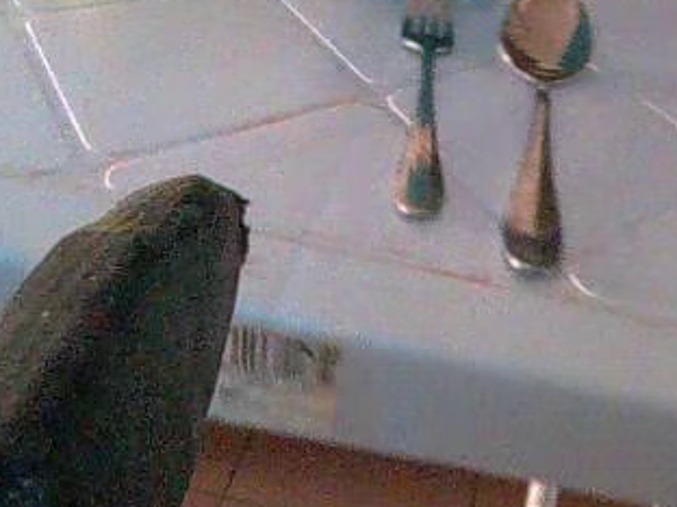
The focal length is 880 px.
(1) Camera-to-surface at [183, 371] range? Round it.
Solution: Approx. 9 centimetres.
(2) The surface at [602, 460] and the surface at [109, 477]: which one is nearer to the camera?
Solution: The surface at [109, 477].
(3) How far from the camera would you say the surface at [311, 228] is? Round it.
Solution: Approx. 25 centimetres.
